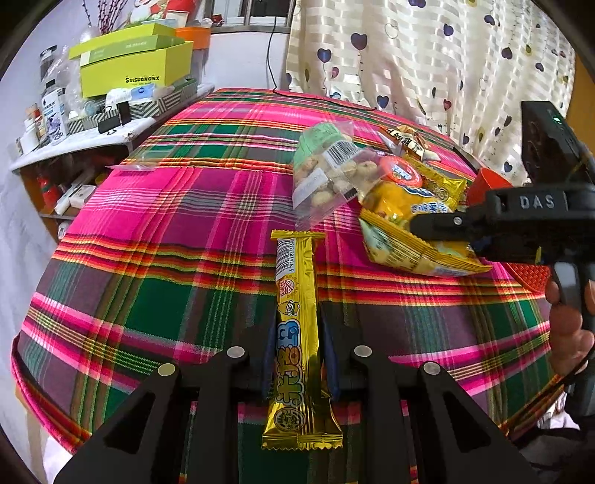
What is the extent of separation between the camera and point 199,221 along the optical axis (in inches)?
6.64

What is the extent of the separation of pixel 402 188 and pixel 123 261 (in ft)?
0.712

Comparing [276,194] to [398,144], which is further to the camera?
[398,144]

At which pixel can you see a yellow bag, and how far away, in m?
(402, 238), 0.136 m

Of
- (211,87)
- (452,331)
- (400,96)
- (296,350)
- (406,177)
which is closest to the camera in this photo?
(296,350)

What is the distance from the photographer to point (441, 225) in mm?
129

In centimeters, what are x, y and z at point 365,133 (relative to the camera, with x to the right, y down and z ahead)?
(12.8, -21.2, 36.6)

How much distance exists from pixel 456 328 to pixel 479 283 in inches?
2.82

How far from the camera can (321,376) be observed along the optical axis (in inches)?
3.43

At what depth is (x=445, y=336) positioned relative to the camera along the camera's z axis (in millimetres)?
132

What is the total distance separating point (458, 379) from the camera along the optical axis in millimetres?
110

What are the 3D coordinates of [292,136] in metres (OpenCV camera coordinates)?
(-0.005, -0.162, 0.298)

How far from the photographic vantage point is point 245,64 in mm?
573

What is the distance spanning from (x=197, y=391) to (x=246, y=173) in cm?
20.0

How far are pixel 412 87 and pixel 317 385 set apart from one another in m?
0.809

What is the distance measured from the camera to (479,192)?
0.225m

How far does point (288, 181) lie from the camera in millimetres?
218

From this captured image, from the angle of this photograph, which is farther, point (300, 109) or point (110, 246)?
point (300, 109)
